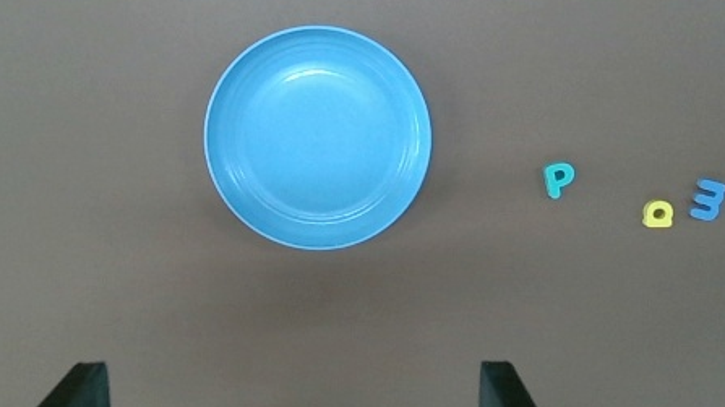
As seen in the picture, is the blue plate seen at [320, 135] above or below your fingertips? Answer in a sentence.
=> In the picture, the blue plate seen at [320, 135] is above the fingertips.
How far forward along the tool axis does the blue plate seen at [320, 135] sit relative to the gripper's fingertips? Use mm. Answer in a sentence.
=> Counting only the direction the gripper points, the blue plate seen at [320, 135] is ahead of the jaw tips by 404 mm.
